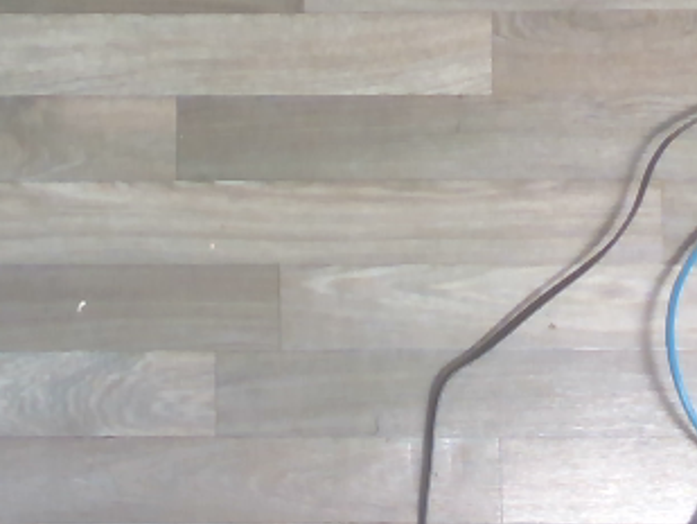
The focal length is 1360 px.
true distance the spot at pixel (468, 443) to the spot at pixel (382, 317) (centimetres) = 11.5
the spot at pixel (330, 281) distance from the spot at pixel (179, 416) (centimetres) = 15.6
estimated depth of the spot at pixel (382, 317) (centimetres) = 106.3
